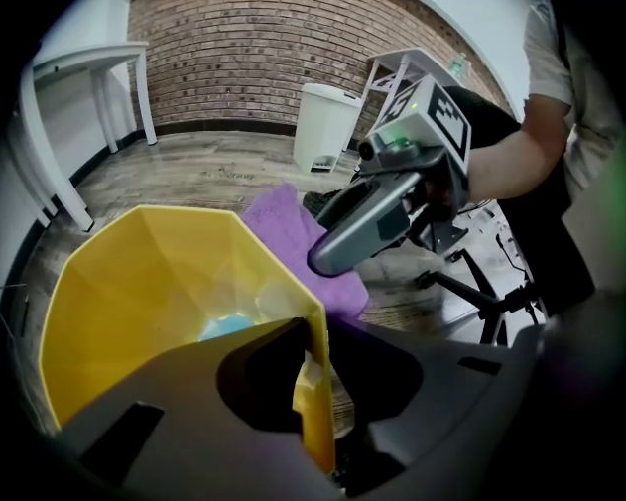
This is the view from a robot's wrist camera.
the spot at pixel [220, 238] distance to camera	11.7 cm
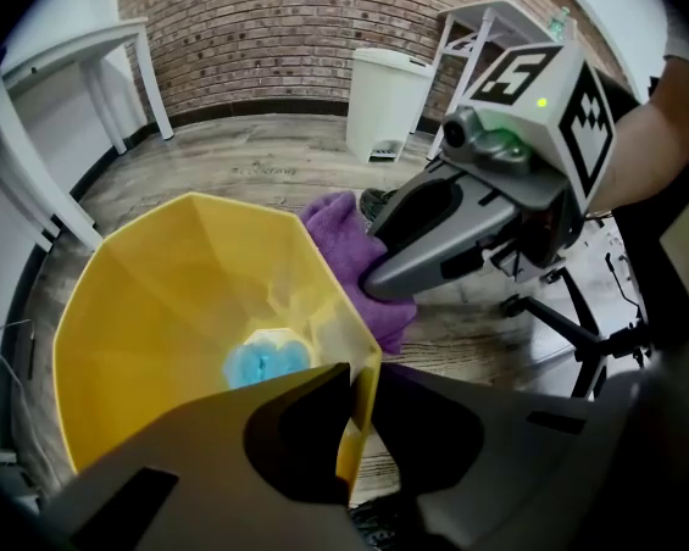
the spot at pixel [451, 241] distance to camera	8.4 cm
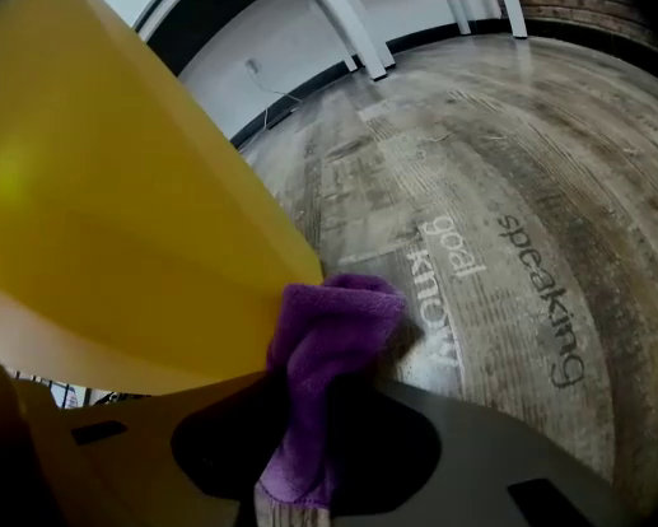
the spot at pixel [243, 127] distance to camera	122.4 cm
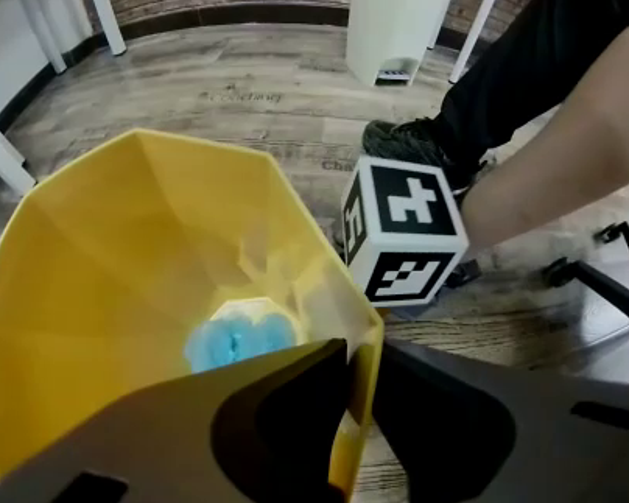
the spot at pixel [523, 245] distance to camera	40.1 cm
